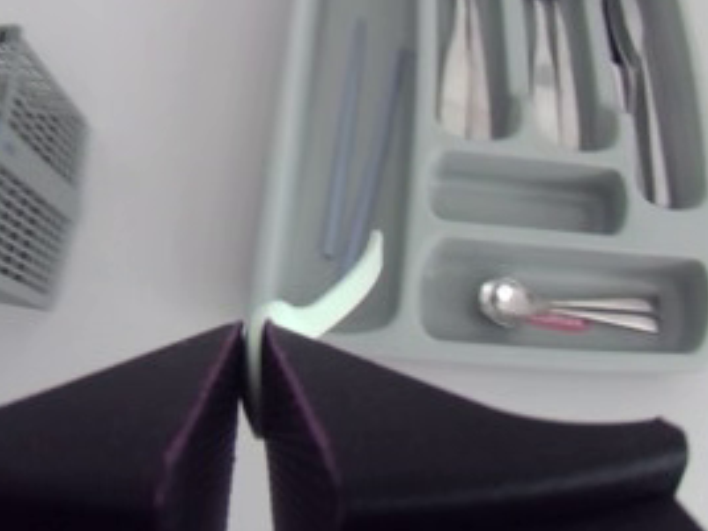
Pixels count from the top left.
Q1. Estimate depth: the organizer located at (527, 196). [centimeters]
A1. Roughly 36.8 cm

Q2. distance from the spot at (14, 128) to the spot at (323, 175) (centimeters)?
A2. Roughly 19.2 cm

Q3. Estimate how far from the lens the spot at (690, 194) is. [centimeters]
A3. Roughly 34.6 cm

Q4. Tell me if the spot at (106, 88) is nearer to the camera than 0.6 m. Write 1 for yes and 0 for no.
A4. 1

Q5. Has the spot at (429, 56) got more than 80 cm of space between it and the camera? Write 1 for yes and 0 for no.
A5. 0

